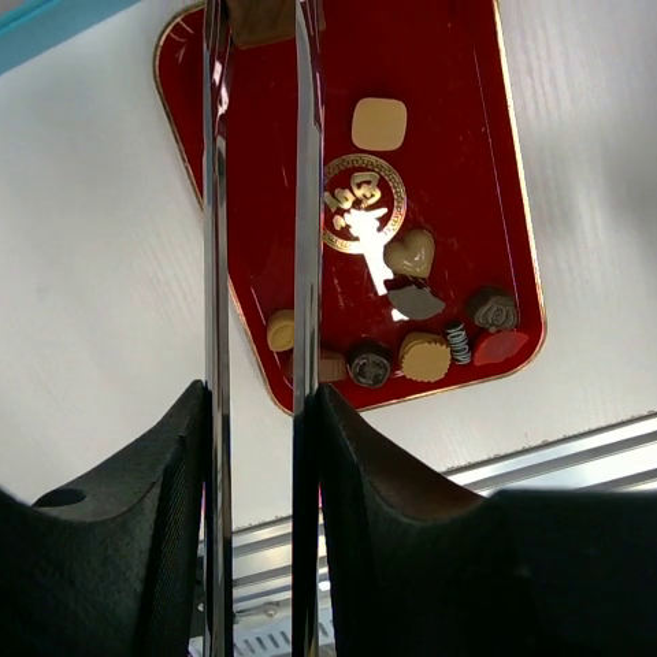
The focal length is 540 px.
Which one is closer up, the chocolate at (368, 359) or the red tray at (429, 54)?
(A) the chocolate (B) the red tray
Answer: (B) the red tray
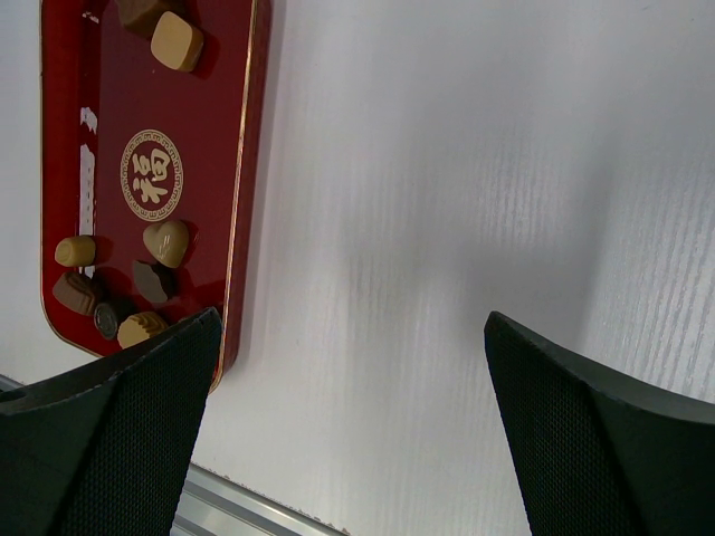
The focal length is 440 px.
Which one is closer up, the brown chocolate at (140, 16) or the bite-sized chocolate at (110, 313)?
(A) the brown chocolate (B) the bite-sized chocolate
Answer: (A) the brown chocolate
